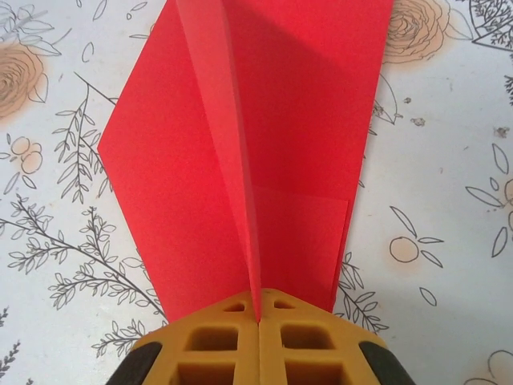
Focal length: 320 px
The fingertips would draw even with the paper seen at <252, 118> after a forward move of 4.6 centimeters.
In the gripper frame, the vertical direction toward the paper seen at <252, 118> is up.
